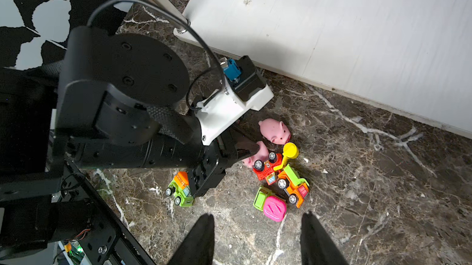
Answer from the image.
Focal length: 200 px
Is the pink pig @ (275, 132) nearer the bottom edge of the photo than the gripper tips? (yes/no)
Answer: No
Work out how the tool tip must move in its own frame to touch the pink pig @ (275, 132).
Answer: Right: 1.2 in; down: 3.2 in; forward: 7.5 in
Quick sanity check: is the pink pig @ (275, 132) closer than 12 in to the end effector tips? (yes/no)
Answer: Yes
